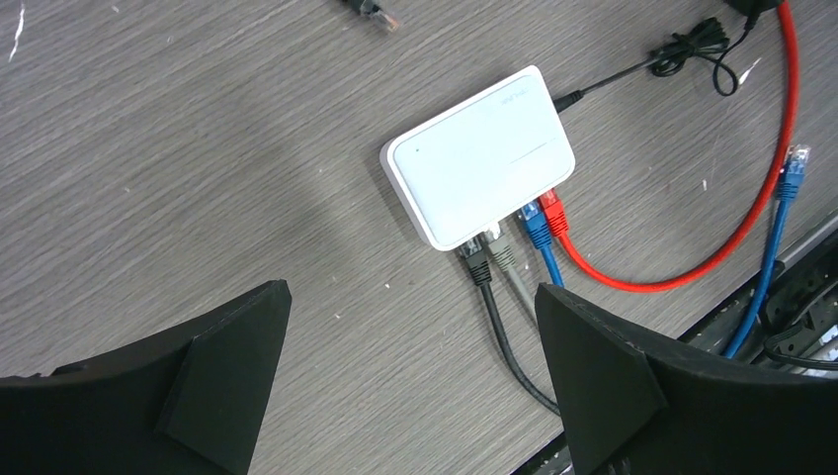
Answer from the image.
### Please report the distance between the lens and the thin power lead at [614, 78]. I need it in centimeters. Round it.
28 centimeters.

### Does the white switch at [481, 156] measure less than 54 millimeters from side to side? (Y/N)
N

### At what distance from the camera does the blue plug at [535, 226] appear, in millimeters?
Close to 265 millimeters.

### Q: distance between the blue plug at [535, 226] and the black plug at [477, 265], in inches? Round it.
Estimated: 2 inches.

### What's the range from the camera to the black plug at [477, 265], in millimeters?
The camera is 258 millimeters from the black plug at [477, 265].

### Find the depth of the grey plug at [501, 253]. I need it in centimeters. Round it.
I'd say 26 centimeters.

